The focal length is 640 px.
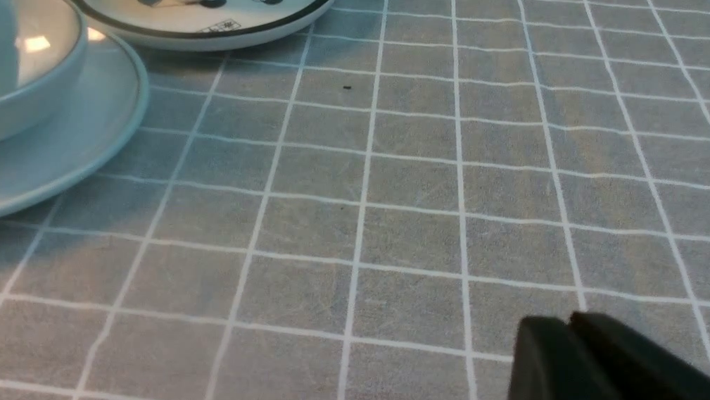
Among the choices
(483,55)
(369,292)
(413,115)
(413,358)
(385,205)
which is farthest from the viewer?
(483,55)

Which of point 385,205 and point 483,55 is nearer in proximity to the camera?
point 385,205

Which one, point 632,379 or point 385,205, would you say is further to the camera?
point 385,205

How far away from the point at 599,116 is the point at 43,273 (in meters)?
0.310

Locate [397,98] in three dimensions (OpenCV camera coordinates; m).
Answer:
(0.025, -0.061, 0.385)

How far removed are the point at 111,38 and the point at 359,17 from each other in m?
0.170

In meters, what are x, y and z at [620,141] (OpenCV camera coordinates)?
(0.149, -0.033, 0.366)

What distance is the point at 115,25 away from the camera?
0.386 metres

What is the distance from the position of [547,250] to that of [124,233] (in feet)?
0.648

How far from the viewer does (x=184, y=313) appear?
0.871 feet

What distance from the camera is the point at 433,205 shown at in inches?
12.62

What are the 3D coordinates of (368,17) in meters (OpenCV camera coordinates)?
(0.009, -0.129, 0.451)

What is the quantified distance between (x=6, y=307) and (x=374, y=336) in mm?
153

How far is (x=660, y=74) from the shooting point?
0.418 meters

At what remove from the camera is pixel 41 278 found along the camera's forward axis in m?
0.274

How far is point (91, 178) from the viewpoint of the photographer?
0.319m

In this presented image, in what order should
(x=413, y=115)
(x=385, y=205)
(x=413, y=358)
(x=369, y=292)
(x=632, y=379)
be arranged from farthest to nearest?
(x=413, y=115) → (x=385, y=205) → (x=369, y=292) → (x=413, y=358) → (x=632, y=379)

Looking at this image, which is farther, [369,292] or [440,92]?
[440,92]

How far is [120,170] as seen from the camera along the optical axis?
1.067 ft

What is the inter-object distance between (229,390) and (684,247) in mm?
221

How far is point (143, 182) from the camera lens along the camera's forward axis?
0.320 m

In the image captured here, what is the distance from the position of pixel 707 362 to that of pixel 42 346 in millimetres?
266

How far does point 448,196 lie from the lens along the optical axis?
325 mm
